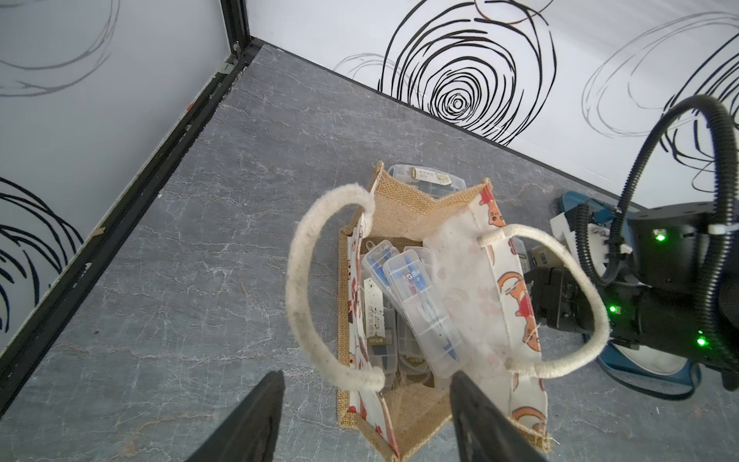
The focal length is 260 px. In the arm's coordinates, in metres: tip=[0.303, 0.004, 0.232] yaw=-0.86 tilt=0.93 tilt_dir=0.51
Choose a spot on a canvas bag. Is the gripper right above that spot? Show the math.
Canvas bag: pixel (458, 223)
Spot straight below the gripper: (343, 374)
Offset right in the image ≈ 0.143 m
Offset up in the image ≈ 0.142 m
Image right, in the arm's axes = (cos(yaw), sin(yaw)) = (cos(-0.86), sin(-0.86)) = (0.652, -0.758)
Image up, in the arm's axes = (-sin(yaw), cos(yaw)) = (0.758, 0.652)
Move = offset right × image right + offset up × image up = 0.143 × (0.652, -0.758) + 0.142 × (0.758, 0.652) = (0.201, -0.016) m
Target = tip + move = (0.303, 0.004) + (0.201, -0.016) = (0.504, -0.012) m
Distance to move = √(0.201² + (-0.016)²) = 0.202 m
Lined up (within 0.02 m)? 0.202 ≥ 0.02, so no
